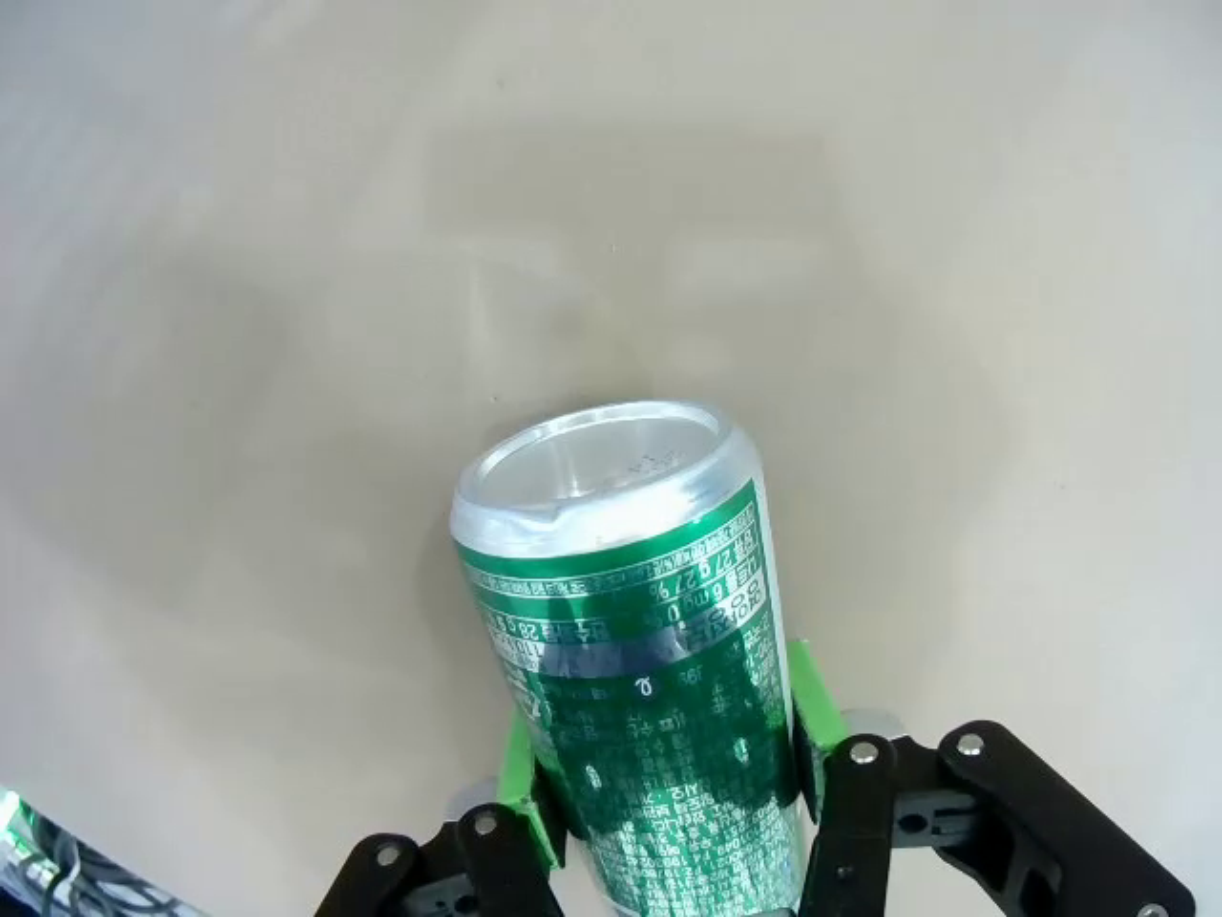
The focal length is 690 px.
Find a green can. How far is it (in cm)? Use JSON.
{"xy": [613, 535], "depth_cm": 9.3}
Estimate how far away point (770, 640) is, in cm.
11.0
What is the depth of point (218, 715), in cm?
16.5
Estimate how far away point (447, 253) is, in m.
0.126
